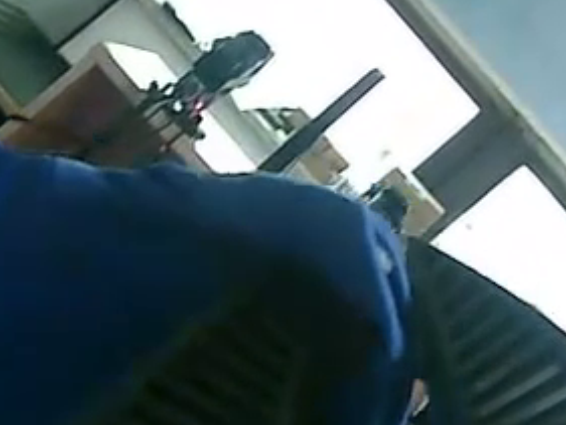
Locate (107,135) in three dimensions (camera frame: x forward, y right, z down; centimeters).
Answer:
(147.3, -26.8, -12.1)

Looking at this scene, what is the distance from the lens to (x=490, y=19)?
7.462 ft

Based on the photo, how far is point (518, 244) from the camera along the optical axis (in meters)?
2.564

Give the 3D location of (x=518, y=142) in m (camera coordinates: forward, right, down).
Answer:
(2.522, 0.666, -0.196)

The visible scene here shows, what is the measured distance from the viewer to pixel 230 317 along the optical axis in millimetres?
112

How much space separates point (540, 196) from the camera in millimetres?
2535

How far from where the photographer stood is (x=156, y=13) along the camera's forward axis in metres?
2.618

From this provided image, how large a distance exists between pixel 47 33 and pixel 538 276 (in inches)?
58.02

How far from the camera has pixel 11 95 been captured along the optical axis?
1.954 m

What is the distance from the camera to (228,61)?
149.9cm

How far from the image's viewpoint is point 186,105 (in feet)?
4.871

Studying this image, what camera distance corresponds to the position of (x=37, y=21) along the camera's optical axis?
7.551 ft

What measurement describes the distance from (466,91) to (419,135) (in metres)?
0.185

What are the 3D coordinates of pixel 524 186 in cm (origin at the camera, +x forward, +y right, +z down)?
(254.1, 68.6, -6.9)
